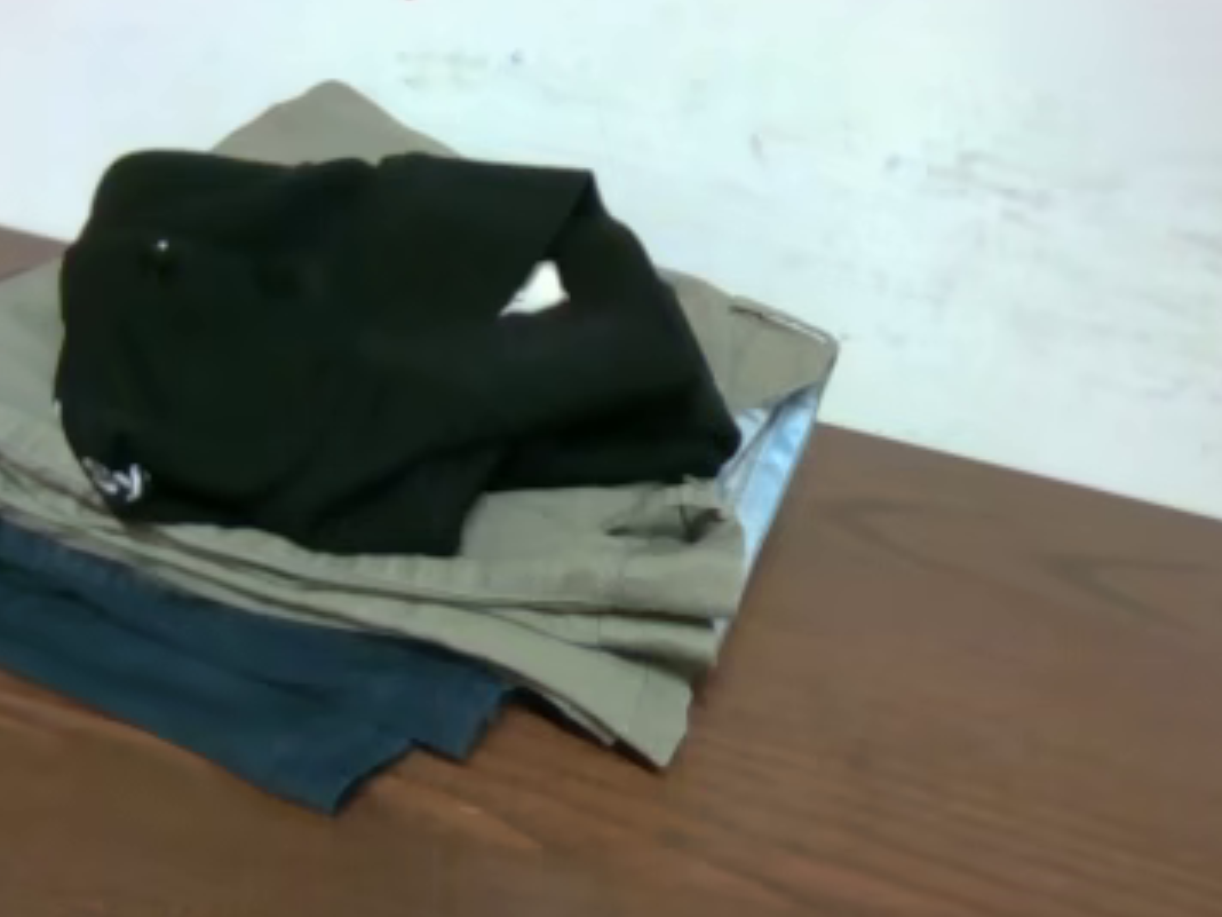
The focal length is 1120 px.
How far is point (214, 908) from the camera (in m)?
0.277
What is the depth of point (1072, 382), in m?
0.586
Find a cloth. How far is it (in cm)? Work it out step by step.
Position in the image: (307, 386)
Edges: (63, 350), (702, 359)
Size in the image = √((702 − 63)² + (359 − 350)²) = 639 px
Actual size ≈ 19.8 cm
Depth = focal length × actual size / size in the image = 1120 × 19.8 / 639 = 34.7 cm
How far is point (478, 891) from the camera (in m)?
0.301
